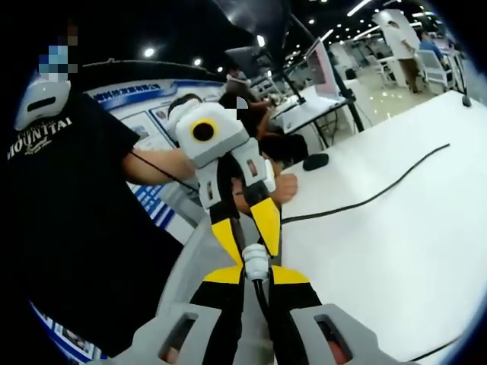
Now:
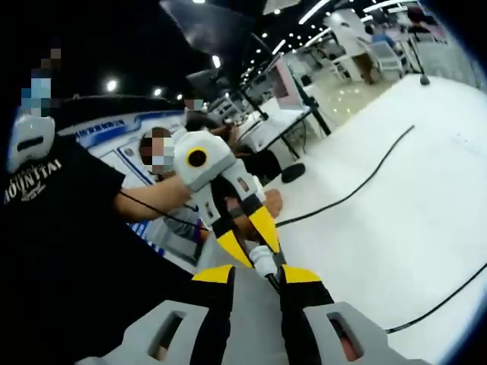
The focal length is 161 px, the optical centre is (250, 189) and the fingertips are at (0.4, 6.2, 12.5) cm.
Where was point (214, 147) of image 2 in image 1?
[225, 121]
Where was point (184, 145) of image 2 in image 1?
[191, 116]
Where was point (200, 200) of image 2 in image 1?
[203, 177]
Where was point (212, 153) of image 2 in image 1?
[221, 129]
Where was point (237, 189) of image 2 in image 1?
[245, 173]
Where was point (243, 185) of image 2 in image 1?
[251, 169]
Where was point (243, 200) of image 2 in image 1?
[248, 186]
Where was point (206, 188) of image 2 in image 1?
[212, 165]
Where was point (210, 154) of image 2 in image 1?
[218, 129]
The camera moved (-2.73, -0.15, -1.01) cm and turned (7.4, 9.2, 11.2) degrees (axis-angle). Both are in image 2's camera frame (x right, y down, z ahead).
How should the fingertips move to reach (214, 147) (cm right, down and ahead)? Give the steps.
Same point in image 1: (225, 121)
Lens distortion: too large to triangulate
Estimated depth ≈ 18.3 cm
Right of the camera ≈ -4.2 cm
Down from the camera ≈ -5.0 cm
Offset = (right, down, depth) - fingertips = (-4.2, -5.0, 18.3) - (0.4, 6.2, 12.5) = (-4.6, -11.2, 5.8) cm
Would closing now pinch that exact spot? no
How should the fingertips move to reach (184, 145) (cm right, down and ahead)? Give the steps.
Same point in image 1: (191, 116)
Lens distortion: too large to triangulate
Estimated depth ≈ 17.2 cm
Right of the camera ≈ -7.7 cm
Down from the camera ≈ -5.1 cm
Offset = (right, down, depth) - fingertips = (-7.7, -5.1, 17.2) - (0.4, 6.2, 12.5) = (-8.1, -11.3, 4.7) cm
Would closing now pinch that exact spot? no
